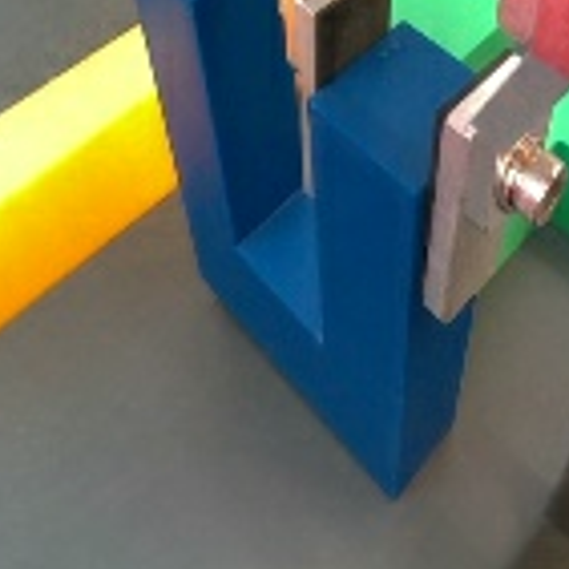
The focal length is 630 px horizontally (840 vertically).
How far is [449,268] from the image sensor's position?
132 mm

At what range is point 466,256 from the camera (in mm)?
134

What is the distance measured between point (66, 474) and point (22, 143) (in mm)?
96

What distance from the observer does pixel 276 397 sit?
0.719ft

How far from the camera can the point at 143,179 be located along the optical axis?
0.889 ft

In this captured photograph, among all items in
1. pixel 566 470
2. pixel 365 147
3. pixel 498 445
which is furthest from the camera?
pixel 498 445

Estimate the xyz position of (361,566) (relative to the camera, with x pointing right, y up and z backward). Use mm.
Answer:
(23, -63, -183)

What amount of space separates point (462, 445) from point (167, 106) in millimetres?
125

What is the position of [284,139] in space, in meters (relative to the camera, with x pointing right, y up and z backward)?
(0.000, 0.036, -0.213)

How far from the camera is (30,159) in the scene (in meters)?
0.244

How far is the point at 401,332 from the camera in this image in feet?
0.505

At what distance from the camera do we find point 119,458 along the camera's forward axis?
0.216 metres

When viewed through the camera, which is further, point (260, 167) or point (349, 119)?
point (260, 167)

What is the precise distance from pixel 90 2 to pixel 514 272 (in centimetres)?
23.3

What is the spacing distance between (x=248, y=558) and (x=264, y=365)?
0.182ft

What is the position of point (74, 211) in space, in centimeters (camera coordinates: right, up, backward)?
(-8.0, 2.1, -25.6)

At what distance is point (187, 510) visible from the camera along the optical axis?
7.94 inches

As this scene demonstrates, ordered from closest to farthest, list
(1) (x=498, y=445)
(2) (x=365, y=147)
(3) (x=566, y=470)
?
(2) (x=365, y=147)
(3) (x=566, y=470)
(1) (x=498, y=445)

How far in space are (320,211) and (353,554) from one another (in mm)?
80

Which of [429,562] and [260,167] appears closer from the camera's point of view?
[429,562]

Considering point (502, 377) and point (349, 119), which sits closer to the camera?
point (349, 119)

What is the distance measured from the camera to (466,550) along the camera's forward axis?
180 millimetres
